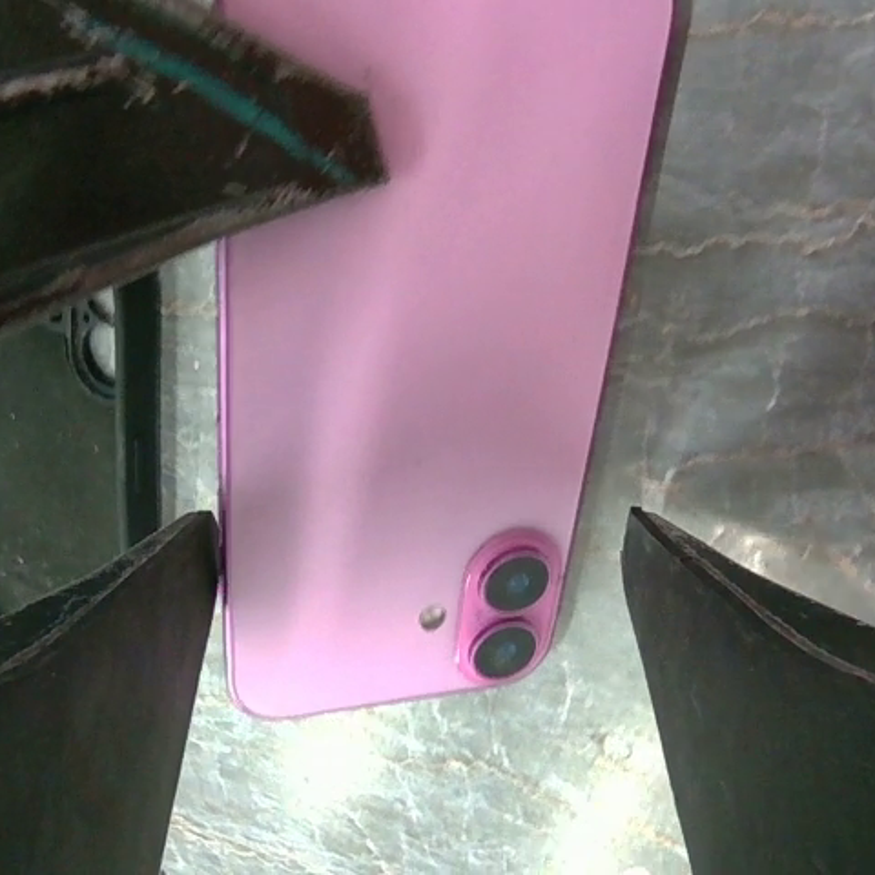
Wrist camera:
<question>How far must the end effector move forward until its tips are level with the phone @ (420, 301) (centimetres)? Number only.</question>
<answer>2.2</answer>
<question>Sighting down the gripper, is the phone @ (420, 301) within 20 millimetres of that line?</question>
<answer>no</answer>
